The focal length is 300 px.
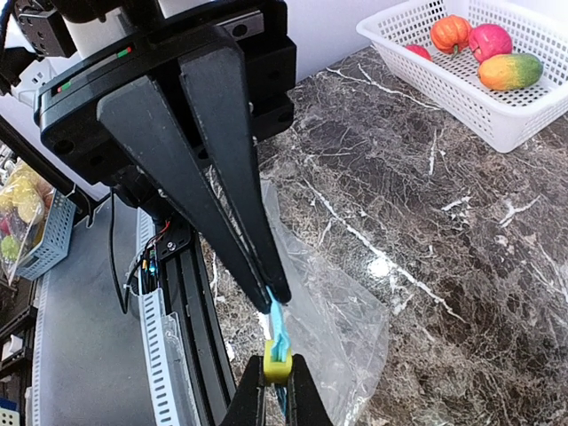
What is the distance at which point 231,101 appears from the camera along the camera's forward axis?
0.082m

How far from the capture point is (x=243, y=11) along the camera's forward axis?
0.302 ft

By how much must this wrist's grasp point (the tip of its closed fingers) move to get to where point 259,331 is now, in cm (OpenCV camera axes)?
(-1.8, 8.1, 23.3)

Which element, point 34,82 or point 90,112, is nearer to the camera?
point 90,112

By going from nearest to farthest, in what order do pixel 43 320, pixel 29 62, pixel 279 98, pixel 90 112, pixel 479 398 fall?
pixel 90 112 < pixel 279 98 < pixel 479 398 < pixel 29 62 < pixel 43 320

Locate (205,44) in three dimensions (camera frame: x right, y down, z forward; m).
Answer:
(-0.021, -0.051, 0.081)

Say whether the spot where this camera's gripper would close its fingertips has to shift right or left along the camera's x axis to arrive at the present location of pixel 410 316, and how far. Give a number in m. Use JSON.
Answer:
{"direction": "right", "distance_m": 0.132}

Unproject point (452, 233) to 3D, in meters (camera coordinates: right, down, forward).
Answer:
(0.192, 0.022, 0.293)

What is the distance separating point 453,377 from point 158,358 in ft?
1.145

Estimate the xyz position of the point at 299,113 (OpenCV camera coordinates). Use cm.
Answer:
(4.3, -18.1, 52.6)

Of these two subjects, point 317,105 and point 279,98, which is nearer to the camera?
point 279,98

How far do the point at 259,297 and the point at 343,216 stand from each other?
0.299 meters

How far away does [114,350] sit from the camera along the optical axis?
393mm

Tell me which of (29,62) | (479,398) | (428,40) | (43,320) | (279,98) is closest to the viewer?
(279,98)

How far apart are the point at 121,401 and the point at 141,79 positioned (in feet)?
1.432

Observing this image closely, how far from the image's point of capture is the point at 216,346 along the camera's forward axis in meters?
0.337

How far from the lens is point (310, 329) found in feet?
1.001

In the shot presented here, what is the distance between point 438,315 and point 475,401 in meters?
0.093

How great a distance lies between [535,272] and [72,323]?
2.348 feet

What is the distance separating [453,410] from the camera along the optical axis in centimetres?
19.8

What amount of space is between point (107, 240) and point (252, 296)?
59.0cm

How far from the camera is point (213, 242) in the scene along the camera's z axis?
0.261 ft

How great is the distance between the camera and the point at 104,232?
586mm

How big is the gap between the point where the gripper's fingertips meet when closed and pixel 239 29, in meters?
0.119

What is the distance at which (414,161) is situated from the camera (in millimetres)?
366

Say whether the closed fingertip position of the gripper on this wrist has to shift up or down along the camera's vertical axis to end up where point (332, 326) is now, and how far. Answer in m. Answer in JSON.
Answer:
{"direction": "down", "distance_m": 0.065}

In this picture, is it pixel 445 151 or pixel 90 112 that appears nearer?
pixel 90 112
